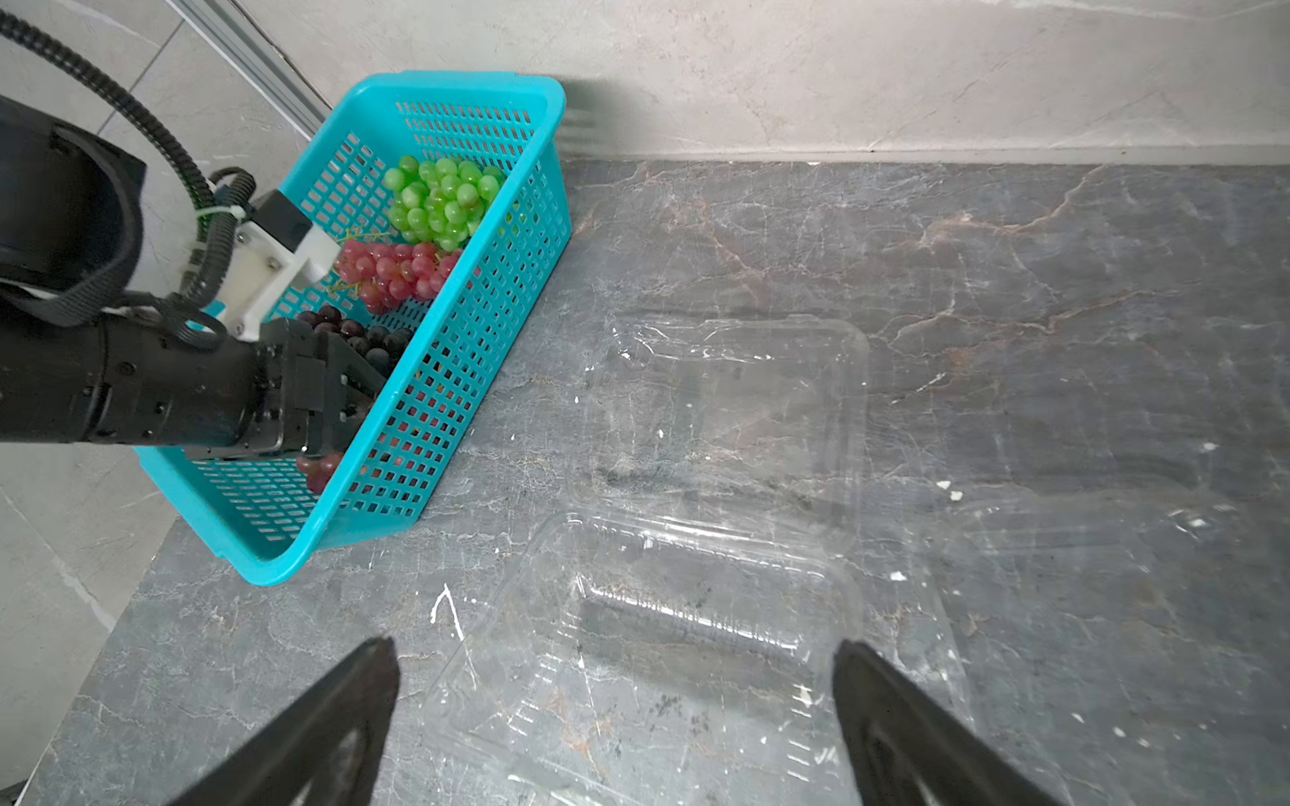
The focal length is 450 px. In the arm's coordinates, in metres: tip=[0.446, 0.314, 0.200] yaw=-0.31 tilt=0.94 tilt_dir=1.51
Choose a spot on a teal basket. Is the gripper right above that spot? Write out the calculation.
Teal basket: at (481, 115)
Spot straight below the gripper: (729, 643)
Error right in the picture ≈ -0.156 m
Error up in the picture ≈ 0.360 m
Picture right, in the arm's axes = (cos(yaw), sin(yaw)) = (cos(-0.31), sin(-0.31)) = (0.952, -0.305)
Picture up, in the arm's axes = (-sin(yaw), cos(yaw)) = (0.305, 0.952)
Move = error right × picture right + error up × picture up = -0.156 × (0.952, -0.305) + 0.360 × (0.305, 0.952) = (-0.039, 0.390) m
Target = tip + move = (0.446, 0.314) + (-0.039, 0.390) = (0.407, 0.704) m
Distance to move = √((-0.039)² + 0.390²) = 0.392 m
Lined up (within 0.02 m)? 0.392 ≥ 0.02, so no
